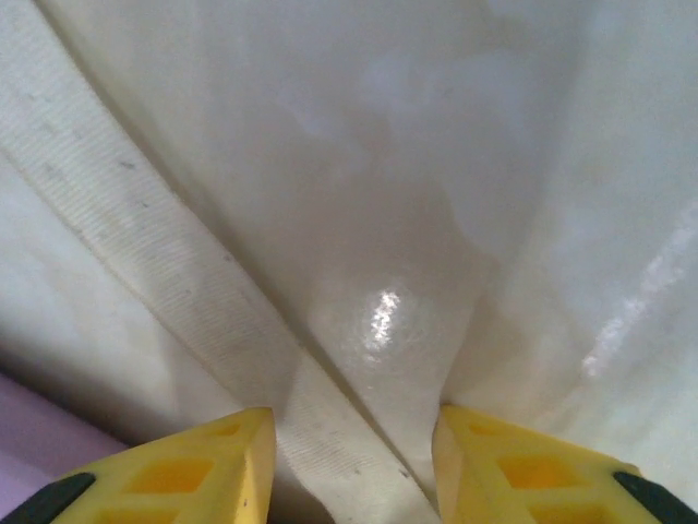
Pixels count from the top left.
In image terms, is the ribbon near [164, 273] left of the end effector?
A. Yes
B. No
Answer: A
